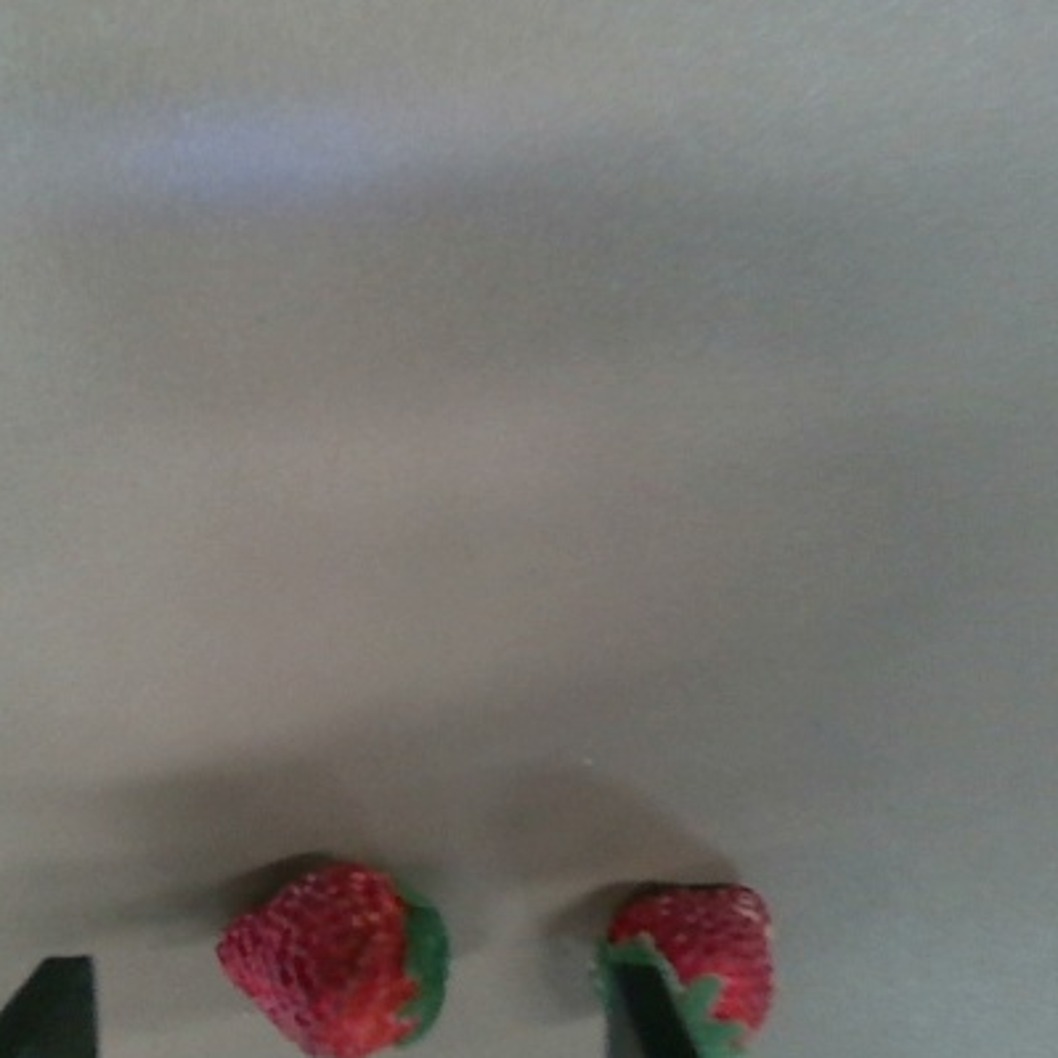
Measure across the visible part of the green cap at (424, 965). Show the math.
Physical span: about 2.2 cm
Opposite edges: (424, 900), (424, 1035)
Span in pixels = 1035 - 900 = 135 px
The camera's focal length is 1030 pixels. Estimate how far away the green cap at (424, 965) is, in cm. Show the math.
Distance from the camera = focal length * physical span / span in pixels = 1030 * 2.2 / 135 = 16.8 cm
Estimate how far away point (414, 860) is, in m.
0.19
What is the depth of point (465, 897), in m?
0.20
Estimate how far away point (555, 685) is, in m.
0.18
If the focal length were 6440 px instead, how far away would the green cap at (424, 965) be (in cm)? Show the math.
Distance from the camera = focal length * physical span / span in pixels = 6440 * 2.2 / 135 = 104.9 cm
